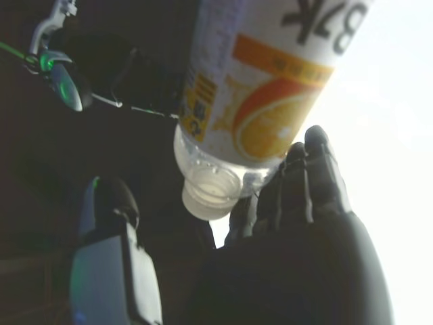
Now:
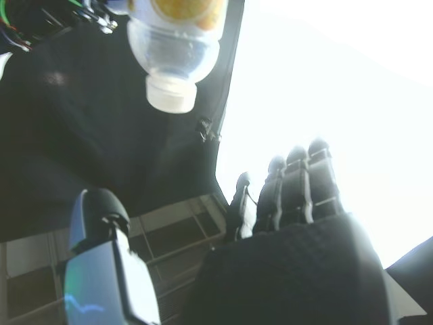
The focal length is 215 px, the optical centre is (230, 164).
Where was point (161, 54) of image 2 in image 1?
moved
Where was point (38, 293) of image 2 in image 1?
[27, 294]
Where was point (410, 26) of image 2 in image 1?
out of view
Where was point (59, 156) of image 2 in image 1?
[30, 185]
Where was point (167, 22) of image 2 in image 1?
moved
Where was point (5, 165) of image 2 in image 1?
out of view
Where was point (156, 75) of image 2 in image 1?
moved
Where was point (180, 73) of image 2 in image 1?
moved
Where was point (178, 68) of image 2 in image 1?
moved
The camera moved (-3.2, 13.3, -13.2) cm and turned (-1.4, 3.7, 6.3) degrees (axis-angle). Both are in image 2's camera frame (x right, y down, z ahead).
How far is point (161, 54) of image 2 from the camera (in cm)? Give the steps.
Same point in image 1: it moved, so can't triangulate
Depth by eye: about 13.3 cm
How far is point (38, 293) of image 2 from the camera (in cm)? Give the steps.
Same point in image 1: (27, 294)
Lens distortion: too large to triangulate
Depth by eye: about 178.1 cm
